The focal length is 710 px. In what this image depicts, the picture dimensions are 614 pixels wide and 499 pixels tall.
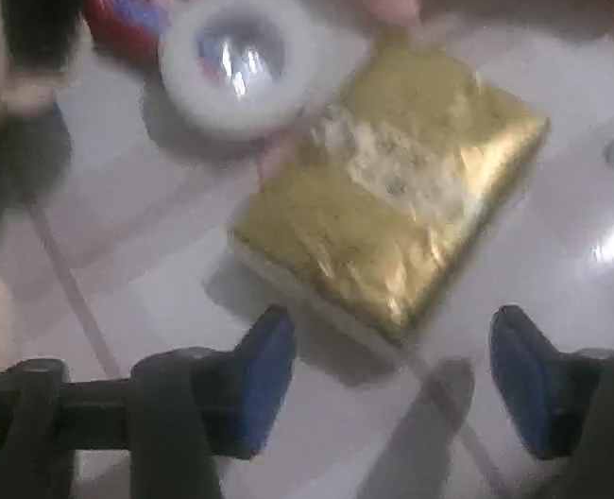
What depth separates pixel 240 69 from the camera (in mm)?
211

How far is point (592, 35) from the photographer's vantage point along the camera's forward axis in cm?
20.9

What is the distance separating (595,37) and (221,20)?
0.397 feet

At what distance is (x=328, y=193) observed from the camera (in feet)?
0.542

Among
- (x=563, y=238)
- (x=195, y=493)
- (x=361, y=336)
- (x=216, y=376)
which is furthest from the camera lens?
(x=563, y=238)

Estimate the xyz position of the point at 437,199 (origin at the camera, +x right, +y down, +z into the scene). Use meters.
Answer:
(0.030, -0.011, 0.161)

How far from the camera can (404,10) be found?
0.210 meters

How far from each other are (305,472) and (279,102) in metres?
0.105

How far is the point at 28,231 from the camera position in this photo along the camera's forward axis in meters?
0.209

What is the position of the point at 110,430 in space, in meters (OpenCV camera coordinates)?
(-0.028, 0.026, 0.095)

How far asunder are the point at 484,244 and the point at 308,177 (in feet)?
0.189

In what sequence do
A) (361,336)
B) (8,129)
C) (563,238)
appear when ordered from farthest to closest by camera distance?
1. (8,129)
2. (563,238)
3. (361,336)

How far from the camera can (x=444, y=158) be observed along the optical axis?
0.165 m

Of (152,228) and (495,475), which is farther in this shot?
(152,228)

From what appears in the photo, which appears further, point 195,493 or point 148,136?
point 148,136

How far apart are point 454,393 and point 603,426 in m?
0.105

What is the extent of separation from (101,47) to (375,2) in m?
0.094

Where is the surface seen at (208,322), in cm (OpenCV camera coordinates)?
(-2.8, 2.1, 19.7)

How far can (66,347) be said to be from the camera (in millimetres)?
198

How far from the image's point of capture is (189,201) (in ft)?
0.682

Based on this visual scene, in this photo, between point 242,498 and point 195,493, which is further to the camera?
point 242,498

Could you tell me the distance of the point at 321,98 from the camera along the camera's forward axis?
21.3 centimetres

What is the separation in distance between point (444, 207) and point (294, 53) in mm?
76
